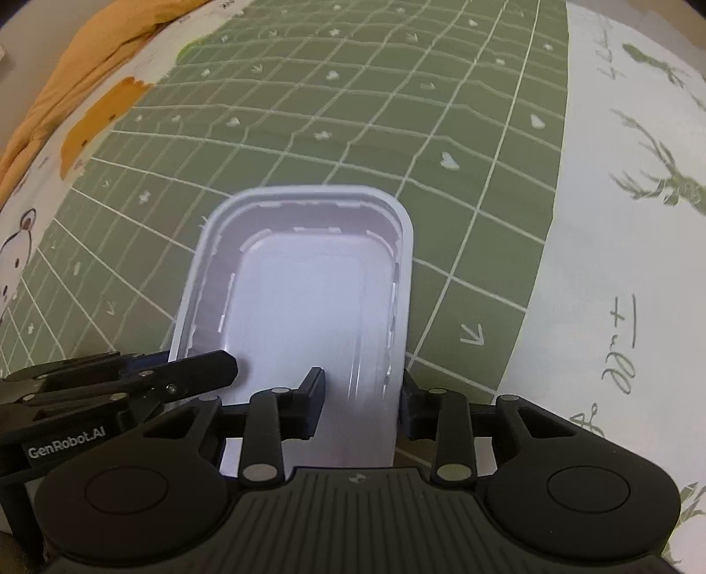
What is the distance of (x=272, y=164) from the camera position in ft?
0.761

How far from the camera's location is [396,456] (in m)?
0.143

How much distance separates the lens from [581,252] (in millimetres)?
176

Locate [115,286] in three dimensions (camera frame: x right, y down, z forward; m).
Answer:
(-0.203, -0.010, 0.222)

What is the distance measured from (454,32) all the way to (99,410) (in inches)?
17.58

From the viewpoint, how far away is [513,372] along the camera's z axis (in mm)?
162

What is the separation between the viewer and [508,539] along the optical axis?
3.7cm

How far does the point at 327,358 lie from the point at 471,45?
350 mm

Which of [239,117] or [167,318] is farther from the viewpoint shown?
[239,117]

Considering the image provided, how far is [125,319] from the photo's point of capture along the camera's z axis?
0.687 feet

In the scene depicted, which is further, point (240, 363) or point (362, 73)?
point (362, 73)

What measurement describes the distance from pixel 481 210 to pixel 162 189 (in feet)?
0.872

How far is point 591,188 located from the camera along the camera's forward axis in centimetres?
18.9

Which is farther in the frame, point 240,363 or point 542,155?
point 542,155

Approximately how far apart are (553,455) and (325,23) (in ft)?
1.573

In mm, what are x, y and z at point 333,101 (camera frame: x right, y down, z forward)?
(-21, -172, 250)

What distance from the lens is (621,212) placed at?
0.589ft
